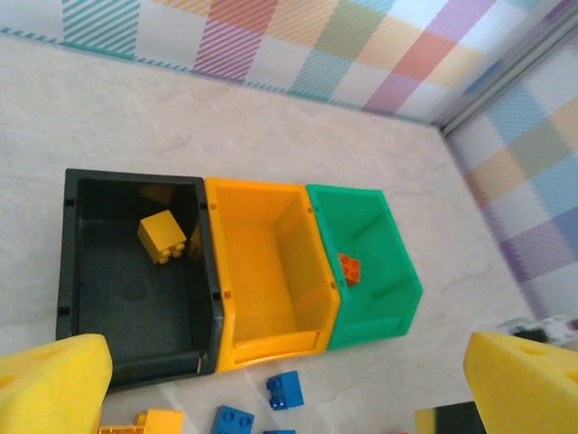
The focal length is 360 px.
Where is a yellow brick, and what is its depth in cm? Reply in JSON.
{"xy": [163, 237], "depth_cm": 35.3}
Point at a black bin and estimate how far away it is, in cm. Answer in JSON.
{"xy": [117, 298], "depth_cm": 33.8}
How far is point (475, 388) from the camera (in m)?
0.09
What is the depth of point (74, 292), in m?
0.27
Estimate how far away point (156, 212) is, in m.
0.38
